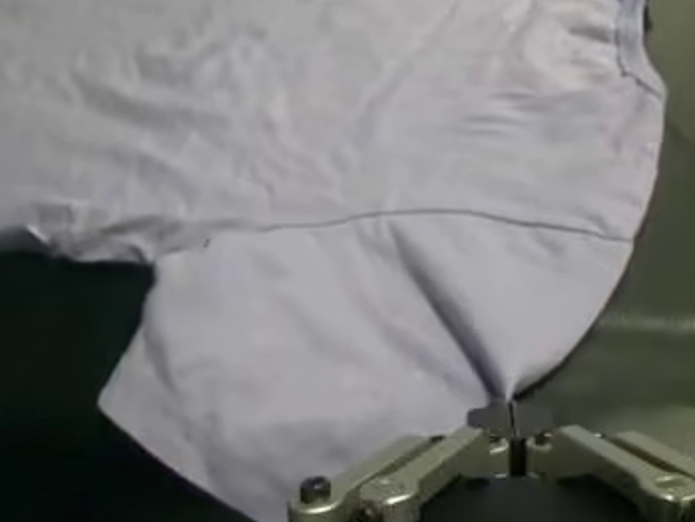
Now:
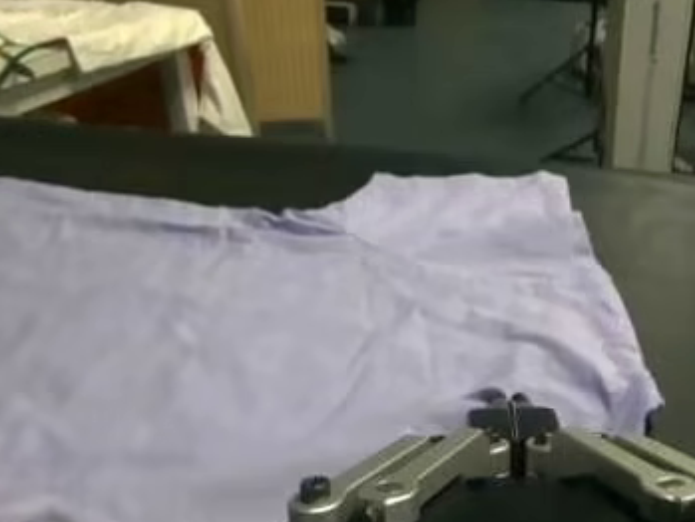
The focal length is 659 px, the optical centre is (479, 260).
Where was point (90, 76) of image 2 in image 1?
out of view
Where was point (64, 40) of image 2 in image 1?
out of view
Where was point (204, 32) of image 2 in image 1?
out of view
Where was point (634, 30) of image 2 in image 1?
out of view
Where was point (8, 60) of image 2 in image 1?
out of view
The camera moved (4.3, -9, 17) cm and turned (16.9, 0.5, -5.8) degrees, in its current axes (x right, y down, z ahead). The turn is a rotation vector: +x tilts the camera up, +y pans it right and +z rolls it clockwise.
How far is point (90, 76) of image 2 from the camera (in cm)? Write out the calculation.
Same point in image 1: out of view, so can't triangulate
Estimated depth ~ 95.8 cm
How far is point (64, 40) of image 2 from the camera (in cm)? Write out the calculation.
Same point in image 1: out of view, so can't triangulate
Estimated depth ~ 92.0 cm
